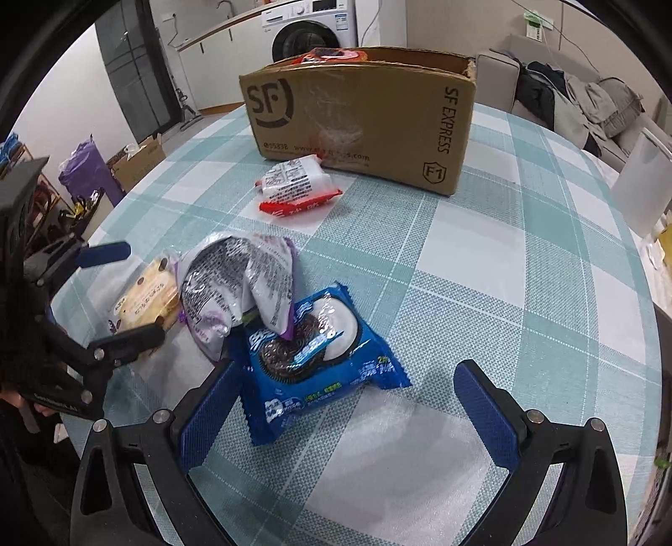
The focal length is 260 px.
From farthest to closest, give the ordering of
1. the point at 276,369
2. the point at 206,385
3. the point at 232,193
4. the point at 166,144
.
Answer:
the point at 166,144 → the point at 232,193 → the point at 276,369 → the point at 206,385

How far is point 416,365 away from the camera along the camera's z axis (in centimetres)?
13.7

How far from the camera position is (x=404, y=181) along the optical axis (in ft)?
0.707

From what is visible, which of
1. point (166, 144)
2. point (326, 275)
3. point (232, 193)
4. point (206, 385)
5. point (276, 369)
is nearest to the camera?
point (206, 385)

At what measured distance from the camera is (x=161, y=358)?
0.146 metres

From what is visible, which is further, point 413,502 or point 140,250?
point 140,250

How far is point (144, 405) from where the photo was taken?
0.418 feet

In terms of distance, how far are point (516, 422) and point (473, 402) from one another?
0.027 metres

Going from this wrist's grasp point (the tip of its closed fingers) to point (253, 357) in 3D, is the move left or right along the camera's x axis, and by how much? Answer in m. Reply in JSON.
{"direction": "left", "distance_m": 0.048}

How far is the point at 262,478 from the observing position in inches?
4.22

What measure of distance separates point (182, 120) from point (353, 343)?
3437mm

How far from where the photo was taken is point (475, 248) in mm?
177

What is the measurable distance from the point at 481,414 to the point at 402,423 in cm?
5.2

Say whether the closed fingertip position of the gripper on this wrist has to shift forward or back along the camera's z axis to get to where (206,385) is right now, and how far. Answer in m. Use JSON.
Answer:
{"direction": "back", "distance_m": 0.047}

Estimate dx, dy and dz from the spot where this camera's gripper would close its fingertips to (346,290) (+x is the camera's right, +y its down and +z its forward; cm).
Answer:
(-0.2, -3.6, 2.7)

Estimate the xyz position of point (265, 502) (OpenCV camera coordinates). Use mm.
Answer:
(-45, 115, 99)

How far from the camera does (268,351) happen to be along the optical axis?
0.392ft

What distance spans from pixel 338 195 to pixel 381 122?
0.075 meters

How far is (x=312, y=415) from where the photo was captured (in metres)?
0.126

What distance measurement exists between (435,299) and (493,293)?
0.044 metres

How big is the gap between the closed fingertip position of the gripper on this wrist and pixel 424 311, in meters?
0.057

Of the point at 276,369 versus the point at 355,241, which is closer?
the point at 276,369

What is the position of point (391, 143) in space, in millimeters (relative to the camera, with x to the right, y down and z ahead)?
(36, -122, 187)

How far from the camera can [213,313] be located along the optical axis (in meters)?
0.118

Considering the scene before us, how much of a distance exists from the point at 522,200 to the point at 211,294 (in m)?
0.279

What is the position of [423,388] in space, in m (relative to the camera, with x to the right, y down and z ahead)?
(0.041, 0.053, 0.129)
